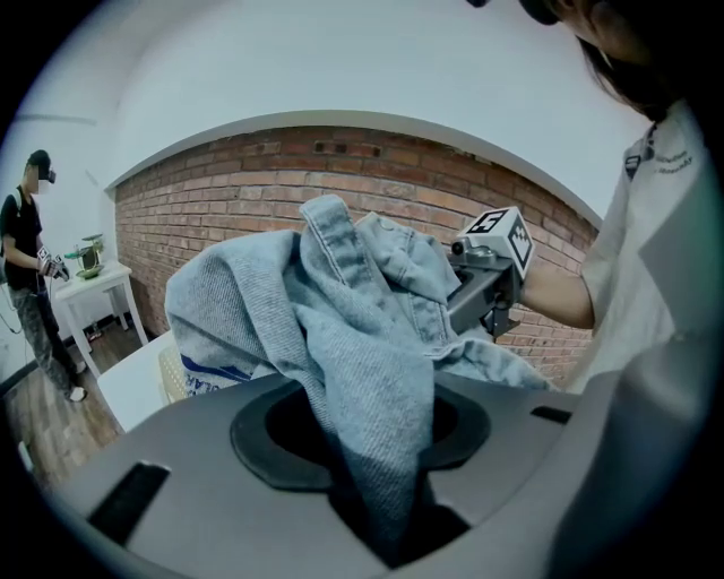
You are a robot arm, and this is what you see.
Operator: Pick the nearer of the spot at (465, 286) and the spot at (423, 224).
Robot: the spot at (465, 286)
Operator: Pick the nearer of the spot at (313, 166) and the spot at (482, 295).
Robot: the spot at (482, 295)
Operator: Pick the nearer of the spot at (494, 233) and the spot at (463, 266).
Robot: the spot at (494, 233)
Operator: How far do you reckon the spot at (423, 224) is from the spot at (465, 286)? Report lengths in metres.
Robot: 0.431 metres
Operator: Less than 0.3 metres from the camera: is that where the spot at (419, 155) is? (yes/no)
Robot: no
